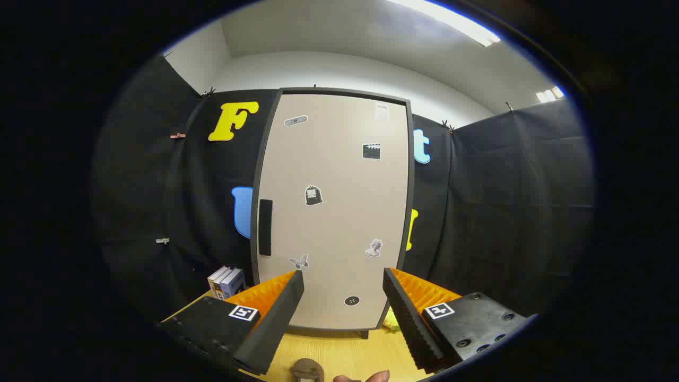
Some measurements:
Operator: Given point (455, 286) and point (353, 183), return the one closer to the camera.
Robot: point (353, 183)
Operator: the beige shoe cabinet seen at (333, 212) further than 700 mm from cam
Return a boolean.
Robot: False
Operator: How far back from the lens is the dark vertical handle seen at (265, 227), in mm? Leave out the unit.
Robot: 381
